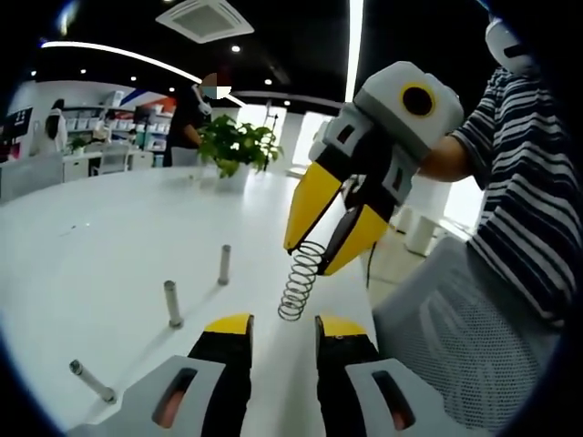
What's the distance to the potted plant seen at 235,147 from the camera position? Looks like 72.1 centimetres.
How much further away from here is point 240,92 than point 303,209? Around 398.1 centimetres deeper.
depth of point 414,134 It's about 11.4 centimetres away.
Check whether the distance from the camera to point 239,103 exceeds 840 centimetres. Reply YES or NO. NO
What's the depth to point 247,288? That's 25.7 centimetres.
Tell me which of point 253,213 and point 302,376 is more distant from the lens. I think point 253,213.
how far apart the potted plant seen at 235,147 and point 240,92 473.0 centimetres
